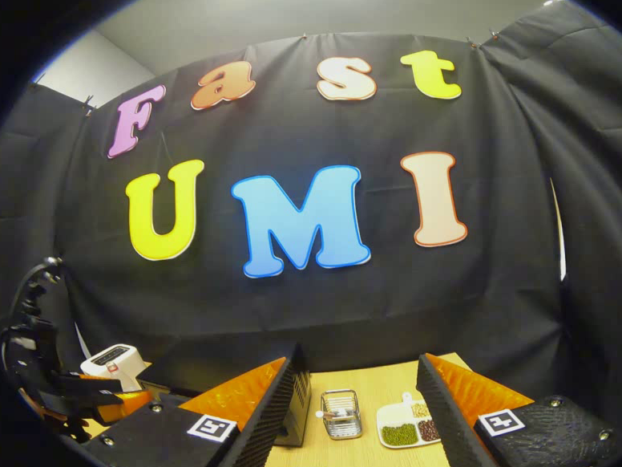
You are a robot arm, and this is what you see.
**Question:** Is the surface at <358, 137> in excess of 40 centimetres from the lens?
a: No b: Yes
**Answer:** b

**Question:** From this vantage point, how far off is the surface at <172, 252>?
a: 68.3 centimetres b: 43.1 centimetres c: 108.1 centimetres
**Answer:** a

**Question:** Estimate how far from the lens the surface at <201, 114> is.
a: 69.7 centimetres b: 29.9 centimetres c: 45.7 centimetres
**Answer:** a

